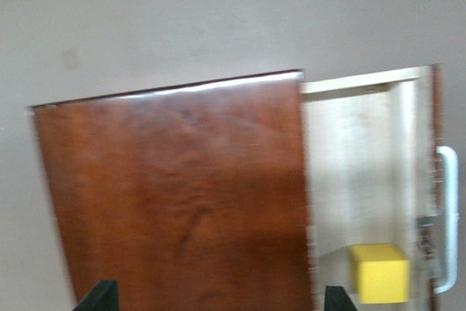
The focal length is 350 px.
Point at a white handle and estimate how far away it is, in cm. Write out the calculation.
Pixel: (448, 154)
Opposite edges: (446, 290), (448, 147)
Size in the image = √((448 - 446)² + (290 - 147)²) = 143 px
True size ≈ 21.9 cm
Distance = focal length · true size / size in the image = 350 · 21.9 / 143 = 53.6 cm
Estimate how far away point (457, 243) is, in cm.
51.9
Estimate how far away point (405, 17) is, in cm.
46.2
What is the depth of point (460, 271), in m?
0.529
